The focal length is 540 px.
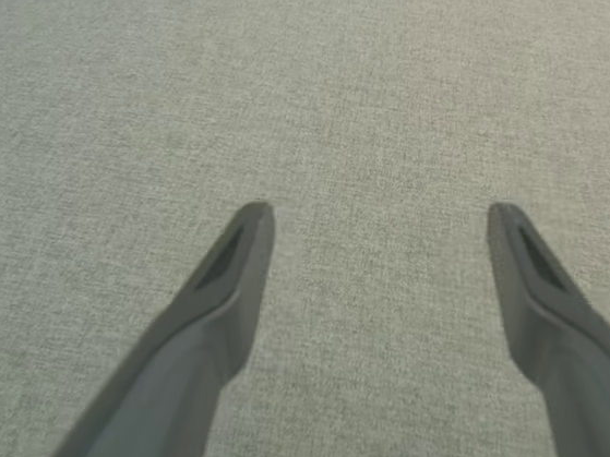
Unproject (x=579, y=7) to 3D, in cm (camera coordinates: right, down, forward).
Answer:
(17.1, -13.8, 30.8)

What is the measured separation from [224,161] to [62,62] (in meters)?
0.104

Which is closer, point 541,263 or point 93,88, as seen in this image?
point 541,263

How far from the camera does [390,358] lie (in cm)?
16.4

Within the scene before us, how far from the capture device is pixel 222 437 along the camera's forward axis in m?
0.153

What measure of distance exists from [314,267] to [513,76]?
5.87 inches

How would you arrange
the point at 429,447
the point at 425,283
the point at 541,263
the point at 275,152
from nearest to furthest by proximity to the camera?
1. the point at 541,263
2. the point at 429,447
3. the point at 425,283
4. the point at 275,152

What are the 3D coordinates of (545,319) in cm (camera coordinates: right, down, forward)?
(3.7, 1.4, 8.1)

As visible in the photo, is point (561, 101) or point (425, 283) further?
point (561, 101)

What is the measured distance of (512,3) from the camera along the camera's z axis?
30.5 cm

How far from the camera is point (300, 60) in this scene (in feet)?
0.835

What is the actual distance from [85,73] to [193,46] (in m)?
0.050

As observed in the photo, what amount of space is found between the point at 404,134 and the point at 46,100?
152mm

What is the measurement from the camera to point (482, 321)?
0.170 metres

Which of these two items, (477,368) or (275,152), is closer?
(477,368)

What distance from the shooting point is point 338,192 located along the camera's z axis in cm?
20.2

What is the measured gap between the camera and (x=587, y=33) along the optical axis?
283mm

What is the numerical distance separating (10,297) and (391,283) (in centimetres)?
12.1

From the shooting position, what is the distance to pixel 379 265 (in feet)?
0.600

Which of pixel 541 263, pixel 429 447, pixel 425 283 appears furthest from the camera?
pixel 425 283

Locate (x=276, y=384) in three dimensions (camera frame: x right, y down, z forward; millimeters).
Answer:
(-8, 46, 161)

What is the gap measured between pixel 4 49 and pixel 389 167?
19.2 cm

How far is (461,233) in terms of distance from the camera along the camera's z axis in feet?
0.626
